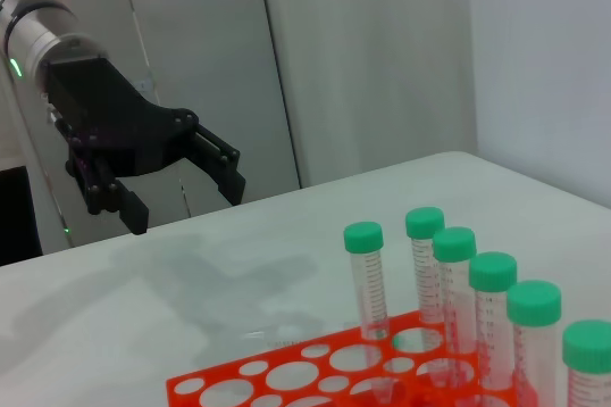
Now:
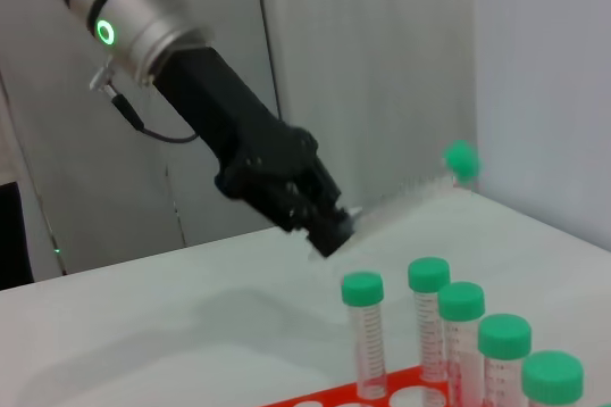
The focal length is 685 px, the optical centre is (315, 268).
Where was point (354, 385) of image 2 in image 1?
[359, 329]
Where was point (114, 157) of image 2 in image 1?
hidden
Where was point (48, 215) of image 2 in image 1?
[56, 193]
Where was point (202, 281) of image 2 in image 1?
[212, 245]
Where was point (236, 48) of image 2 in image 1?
[236, 21]
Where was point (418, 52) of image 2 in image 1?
[417, 20]
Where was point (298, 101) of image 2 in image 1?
[299, 73]
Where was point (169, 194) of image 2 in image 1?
[174, 170]
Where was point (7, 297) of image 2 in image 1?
[27, 265]
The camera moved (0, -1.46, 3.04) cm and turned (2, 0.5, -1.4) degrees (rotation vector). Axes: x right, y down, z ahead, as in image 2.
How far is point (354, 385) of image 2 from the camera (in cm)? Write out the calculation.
In image 1: (359, 329)
Lens distortion: small
Without the rotation = (359, 329) rotated by (-2, -0.5, 1.4) degrees = (351, 354)
Parallax in y = 354 - 385 = -31 px
Pixels from centre = 354 - 268 = 86 px
Depth = (focal length × move down - pixels from centre × move ahead) / parallax = (685 × (-1.46) - 86 × 3.04) / (-31) = (-1000.1 - 261.44) / (-31) = -1261.54 / (-31) = 40.7 cm
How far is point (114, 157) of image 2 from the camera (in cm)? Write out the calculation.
In image 1: hidden, so can't triangulate
Estimated depth ≈ 201.4 cm
